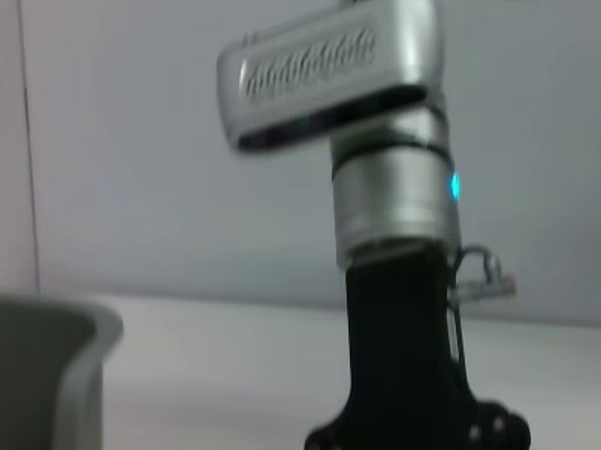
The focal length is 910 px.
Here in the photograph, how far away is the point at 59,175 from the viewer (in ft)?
3.004

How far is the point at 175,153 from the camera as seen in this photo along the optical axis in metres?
0.887

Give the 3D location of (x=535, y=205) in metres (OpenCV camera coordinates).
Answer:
(0.217, -0.018, 0.834)

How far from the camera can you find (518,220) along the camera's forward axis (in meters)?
0.840

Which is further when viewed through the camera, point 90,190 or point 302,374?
point 90,190

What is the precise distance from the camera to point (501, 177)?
0.832 metres

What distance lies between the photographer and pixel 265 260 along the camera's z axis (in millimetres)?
899

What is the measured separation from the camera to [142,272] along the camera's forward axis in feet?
3.041

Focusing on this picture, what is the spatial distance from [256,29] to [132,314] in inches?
11.69

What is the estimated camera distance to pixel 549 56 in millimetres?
796

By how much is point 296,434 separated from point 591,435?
8.24 inches

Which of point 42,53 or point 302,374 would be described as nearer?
point 302,374

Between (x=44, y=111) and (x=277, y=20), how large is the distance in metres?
0.251

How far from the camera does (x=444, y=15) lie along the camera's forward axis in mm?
804

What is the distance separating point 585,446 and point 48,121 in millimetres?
577

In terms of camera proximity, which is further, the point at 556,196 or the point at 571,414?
the point at 556,196

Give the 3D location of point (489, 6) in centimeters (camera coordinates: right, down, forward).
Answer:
(16.7, -19.3, 79.5)

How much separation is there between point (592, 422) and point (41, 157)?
0.570 metres

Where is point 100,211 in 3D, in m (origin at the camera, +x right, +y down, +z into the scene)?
(-0.199, -0.014, 0.918)

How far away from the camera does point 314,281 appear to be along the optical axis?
35.22 inches

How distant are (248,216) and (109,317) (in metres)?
0.532
